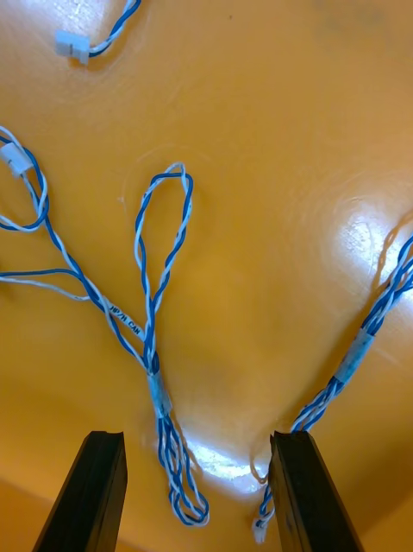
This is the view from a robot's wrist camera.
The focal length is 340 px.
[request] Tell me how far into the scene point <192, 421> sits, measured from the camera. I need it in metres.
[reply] The camera is 0.128 m from point <192, 421>.
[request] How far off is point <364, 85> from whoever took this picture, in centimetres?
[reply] Close to 9.5 cm.
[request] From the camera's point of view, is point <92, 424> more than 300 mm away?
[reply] No
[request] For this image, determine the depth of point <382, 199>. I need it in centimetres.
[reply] The depth is 10.4 cm.
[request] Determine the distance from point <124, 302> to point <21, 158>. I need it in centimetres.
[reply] About 5.2 cm, straight-line.
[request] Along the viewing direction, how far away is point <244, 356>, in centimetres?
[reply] The depth is 12.0 cm.
